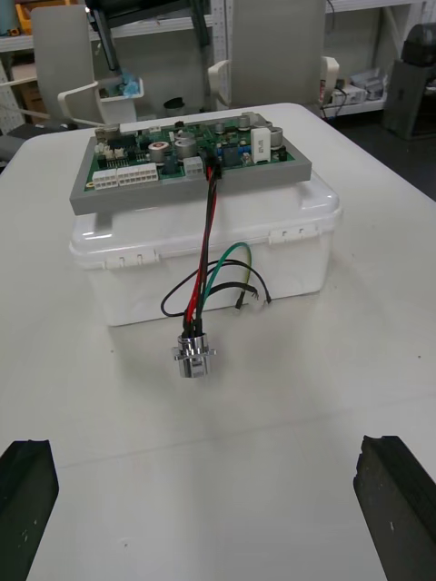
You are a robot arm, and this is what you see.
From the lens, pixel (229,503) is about 0.24 m away.
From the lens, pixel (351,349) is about 0.33 m away.
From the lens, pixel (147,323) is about 0.38 m away.
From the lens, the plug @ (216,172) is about 0.28 m away.
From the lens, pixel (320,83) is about 1.68 m away.
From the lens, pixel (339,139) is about 0.76 m away.
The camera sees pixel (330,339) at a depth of 0.35 m.
